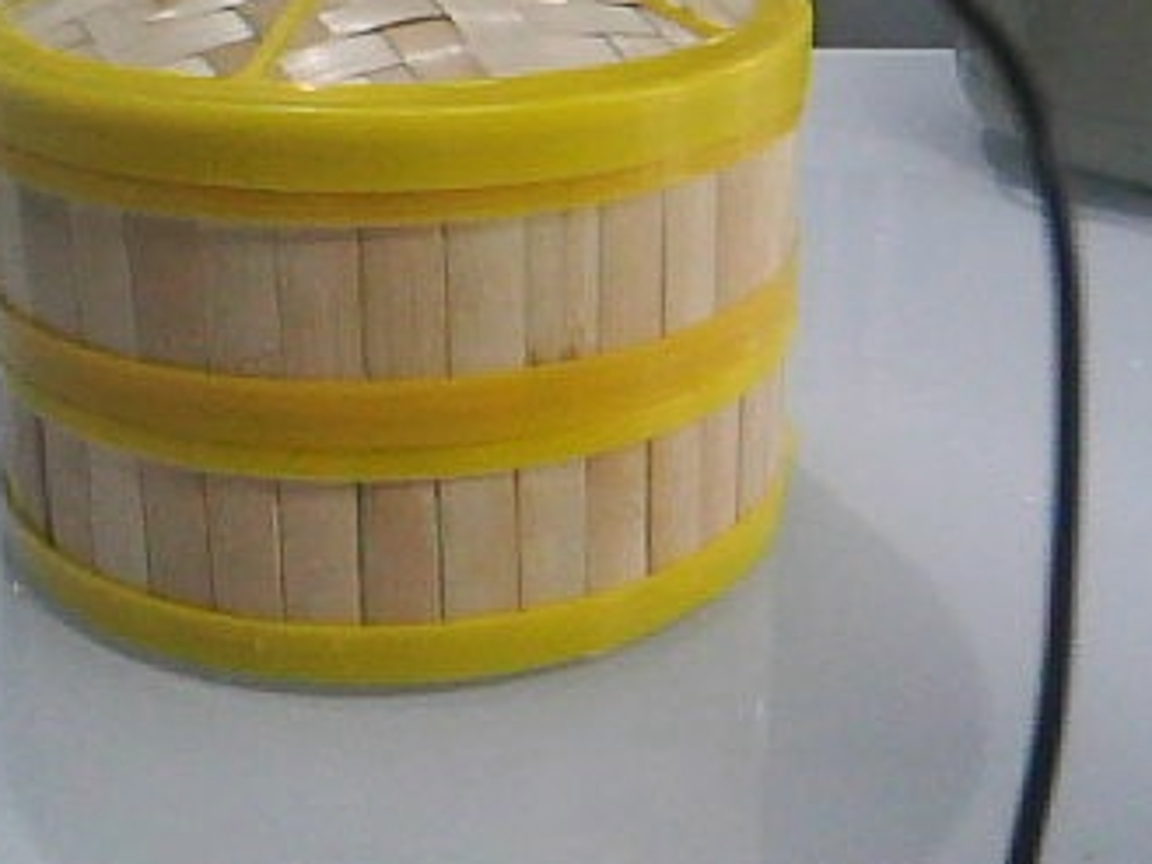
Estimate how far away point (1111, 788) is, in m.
0.372
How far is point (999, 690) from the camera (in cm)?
40.6
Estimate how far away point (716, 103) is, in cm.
37.8
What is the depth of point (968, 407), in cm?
54.2
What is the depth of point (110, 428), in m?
0.395
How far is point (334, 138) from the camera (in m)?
0.351
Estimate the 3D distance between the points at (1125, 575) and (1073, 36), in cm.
30.8
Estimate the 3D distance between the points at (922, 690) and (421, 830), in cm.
12.6
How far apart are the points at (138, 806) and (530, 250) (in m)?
0.146
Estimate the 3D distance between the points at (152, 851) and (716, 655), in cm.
14.3
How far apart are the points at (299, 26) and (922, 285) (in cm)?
32.6
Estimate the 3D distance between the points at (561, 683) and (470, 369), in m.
0.084
